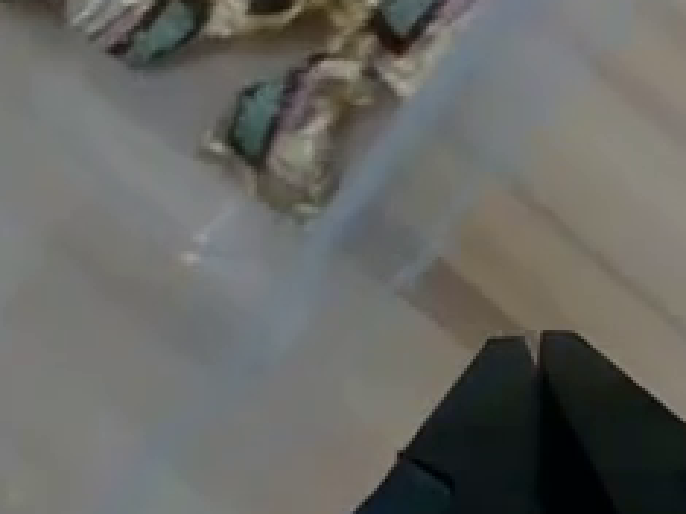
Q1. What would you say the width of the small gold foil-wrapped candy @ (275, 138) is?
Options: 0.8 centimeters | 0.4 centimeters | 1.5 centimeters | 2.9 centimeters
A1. 2.9 centimeters

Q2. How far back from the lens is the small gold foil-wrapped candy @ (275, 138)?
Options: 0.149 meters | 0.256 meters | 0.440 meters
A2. 0.256 meters

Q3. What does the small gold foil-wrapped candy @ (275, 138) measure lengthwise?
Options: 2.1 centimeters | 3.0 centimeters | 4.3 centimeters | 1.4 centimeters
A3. 4.3 centimeters

